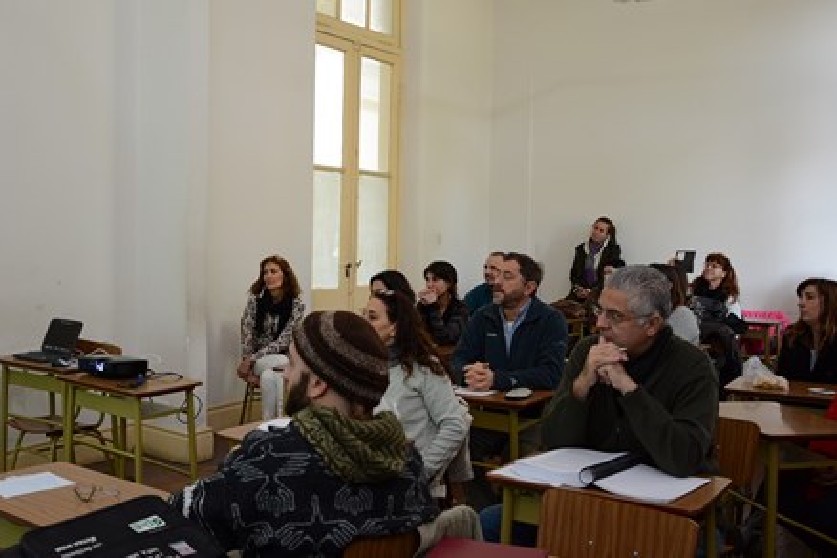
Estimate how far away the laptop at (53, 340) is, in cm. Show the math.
Edges: (14, 354), (77, 353)
Actual size ≈ 33.4 cm
Size in pixels = √((77 - 14)² + (354 - 353)²) = 63 px
Focal length ≈ 920 px
Depth = focal length · actual size / size in pixels = 920 · 33.4 / 63 = 487.7 cm
